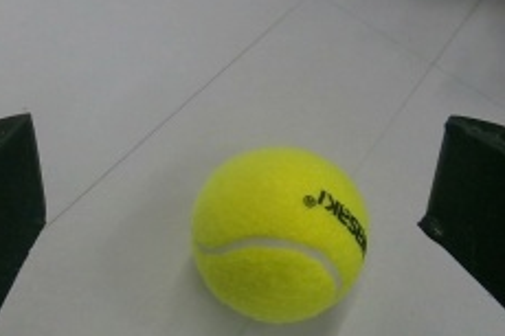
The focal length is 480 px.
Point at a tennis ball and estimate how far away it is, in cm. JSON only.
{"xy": [279, 229], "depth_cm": 15.3}
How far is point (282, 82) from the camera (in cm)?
27.3
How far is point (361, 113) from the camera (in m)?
0.27
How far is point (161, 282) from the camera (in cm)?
20.1
